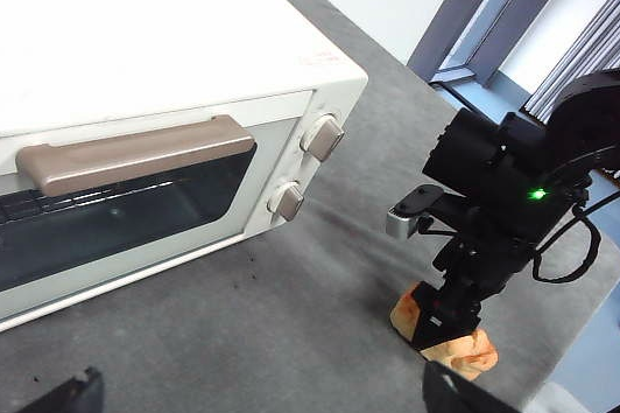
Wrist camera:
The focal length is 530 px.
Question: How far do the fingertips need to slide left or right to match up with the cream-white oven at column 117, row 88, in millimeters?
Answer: Approximately 82 millimeters left.

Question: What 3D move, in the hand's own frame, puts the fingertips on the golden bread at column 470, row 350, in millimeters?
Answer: Move 192 millimeters right, 191 millimeters down and 333 millimeters forward.

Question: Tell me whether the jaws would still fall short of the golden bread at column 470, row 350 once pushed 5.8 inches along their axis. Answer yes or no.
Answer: yes

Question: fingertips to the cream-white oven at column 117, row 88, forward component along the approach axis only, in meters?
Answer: 0.197 meters forward.

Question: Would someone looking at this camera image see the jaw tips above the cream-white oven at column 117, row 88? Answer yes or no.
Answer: No.

